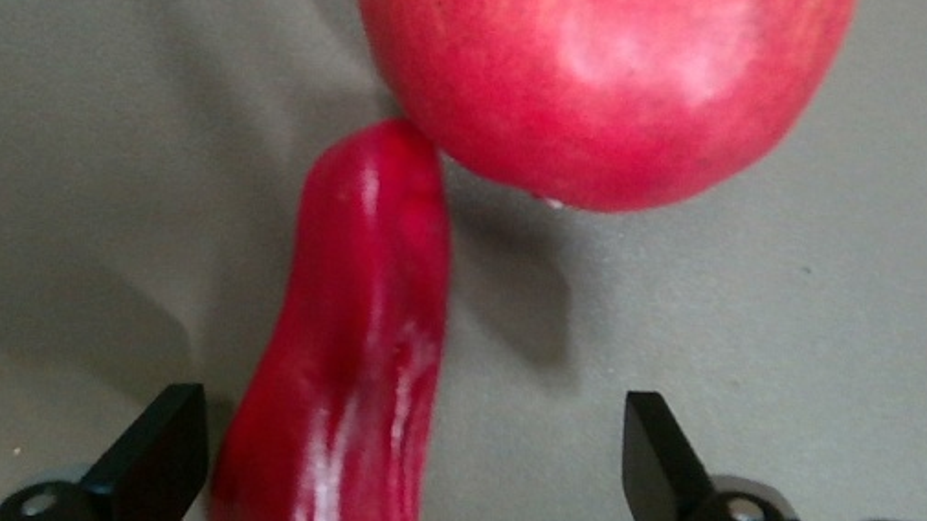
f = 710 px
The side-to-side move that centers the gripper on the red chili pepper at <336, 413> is 0.012 m to the left.
